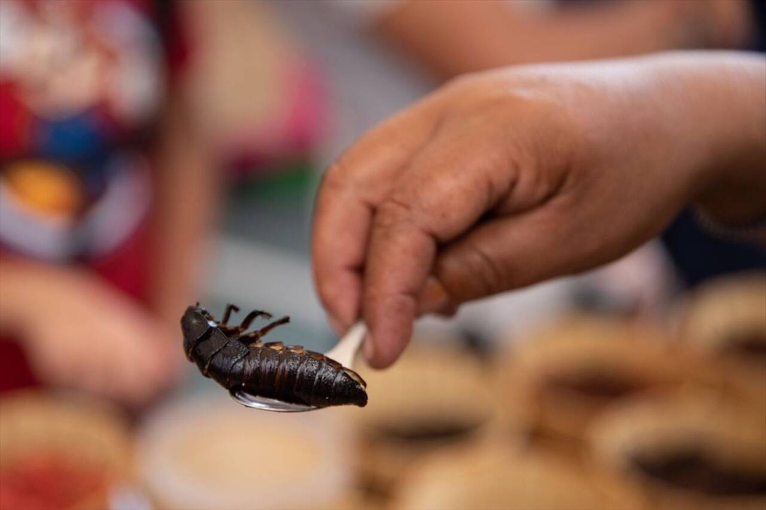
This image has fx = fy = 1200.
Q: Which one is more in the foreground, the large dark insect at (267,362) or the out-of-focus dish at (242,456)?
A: The large dark insect.
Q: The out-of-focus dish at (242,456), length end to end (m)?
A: Roughly 0.110 m.
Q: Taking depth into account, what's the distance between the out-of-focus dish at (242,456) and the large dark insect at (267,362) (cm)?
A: Roughly 23.0 cm.
